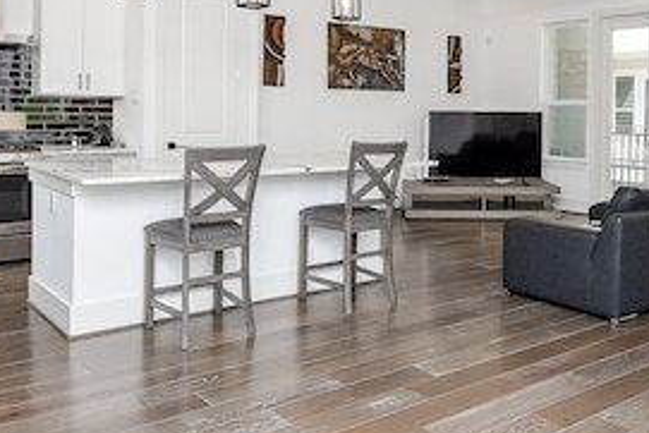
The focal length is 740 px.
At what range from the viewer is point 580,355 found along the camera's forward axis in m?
3.52

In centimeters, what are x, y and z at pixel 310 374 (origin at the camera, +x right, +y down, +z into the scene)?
(-4, 69, 341)

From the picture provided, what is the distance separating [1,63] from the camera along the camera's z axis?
6295 mm

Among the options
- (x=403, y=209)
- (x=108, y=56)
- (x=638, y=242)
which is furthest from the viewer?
(x=403, y=209)

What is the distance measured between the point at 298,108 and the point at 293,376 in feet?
16.0

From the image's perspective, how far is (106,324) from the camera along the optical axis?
4120 millimetres

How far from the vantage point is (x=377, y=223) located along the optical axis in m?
4.42

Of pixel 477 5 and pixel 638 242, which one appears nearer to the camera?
pixel 638 242

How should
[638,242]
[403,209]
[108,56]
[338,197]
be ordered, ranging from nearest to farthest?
[638,242] < [338,197] < [108,56] < [403,209]

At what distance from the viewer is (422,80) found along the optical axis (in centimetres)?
871

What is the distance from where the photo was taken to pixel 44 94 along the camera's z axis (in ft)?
20.4

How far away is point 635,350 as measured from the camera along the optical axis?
11.7 feet

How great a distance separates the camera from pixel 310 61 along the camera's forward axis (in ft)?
26.0

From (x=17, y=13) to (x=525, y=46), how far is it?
18.0ft

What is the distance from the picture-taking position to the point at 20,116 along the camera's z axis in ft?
20.9

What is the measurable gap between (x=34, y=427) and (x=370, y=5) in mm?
6243

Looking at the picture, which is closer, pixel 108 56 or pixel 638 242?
pixel 638 242

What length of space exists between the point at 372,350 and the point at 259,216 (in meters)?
1.28

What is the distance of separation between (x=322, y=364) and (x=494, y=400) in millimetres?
855

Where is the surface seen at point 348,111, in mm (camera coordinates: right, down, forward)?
(294, -1189, 8216)

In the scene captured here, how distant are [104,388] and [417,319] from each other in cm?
170

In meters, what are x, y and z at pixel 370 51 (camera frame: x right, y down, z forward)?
(0.53, -1.88, 8.23)

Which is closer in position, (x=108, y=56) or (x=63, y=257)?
(x=63, y=257)
